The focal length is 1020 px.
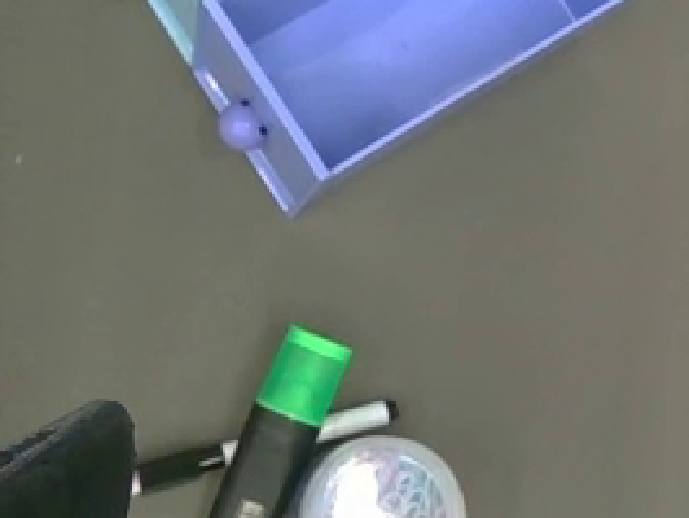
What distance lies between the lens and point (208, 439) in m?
0.404

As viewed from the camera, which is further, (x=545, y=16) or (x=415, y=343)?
(x=545, y=16)

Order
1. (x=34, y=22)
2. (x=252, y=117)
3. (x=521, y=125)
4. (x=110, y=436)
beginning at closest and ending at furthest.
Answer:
(x=110, y=436), (x=252, y=117), (x=34, y=22), (x=521, y=125)

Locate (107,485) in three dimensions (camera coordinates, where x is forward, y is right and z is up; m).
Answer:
(0.141, -0.032, -0.031)

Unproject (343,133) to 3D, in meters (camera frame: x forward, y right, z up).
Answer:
(0.431, 0.001, 0.053)

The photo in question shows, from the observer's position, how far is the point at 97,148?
417 mm

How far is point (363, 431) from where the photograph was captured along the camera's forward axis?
412 millimetres

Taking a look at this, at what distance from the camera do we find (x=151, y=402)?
0.403 m

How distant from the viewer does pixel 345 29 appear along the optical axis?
17.30 inches

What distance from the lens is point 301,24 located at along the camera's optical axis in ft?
1.430

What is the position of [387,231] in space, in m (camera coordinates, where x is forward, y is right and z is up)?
(0.432, 0.019, 0.011)

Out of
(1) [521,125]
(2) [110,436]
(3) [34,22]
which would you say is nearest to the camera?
(2) [110,436]

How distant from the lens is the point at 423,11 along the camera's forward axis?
1.468 ft

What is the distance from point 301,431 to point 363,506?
0.041m

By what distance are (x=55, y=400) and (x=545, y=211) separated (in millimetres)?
217

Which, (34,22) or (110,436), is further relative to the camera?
(34,22)

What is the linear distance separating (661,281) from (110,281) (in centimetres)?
23.9

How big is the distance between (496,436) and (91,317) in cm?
17.0

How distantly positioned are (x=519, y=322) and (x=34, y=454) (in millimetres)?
333

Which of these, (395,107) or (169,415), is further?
(395,107)

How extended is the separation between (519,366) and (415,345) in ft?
0.153

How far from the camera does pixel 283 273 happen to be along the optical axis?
1.380ft

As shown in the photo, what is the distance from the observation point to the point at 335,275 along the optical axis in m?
0.424
